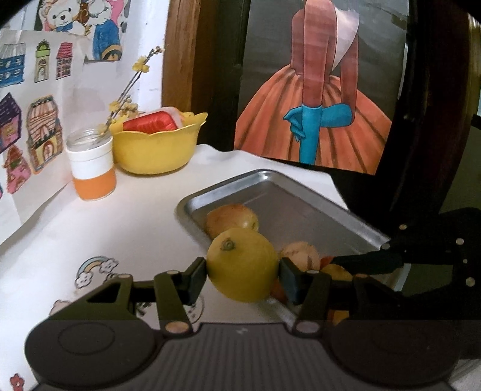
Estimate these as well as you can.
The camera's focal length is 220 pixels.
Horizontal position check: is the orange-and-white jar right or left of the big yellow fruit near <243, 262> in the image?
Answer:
Left
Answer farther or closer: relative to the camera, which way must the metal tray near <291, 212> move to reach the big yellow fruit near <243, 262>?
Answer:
Closer
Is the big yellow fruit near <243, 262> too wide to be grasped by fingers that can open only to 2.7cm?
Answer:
Yes
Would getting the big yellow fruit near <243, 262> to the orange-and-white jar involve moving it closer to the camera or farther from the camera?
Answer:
Farther
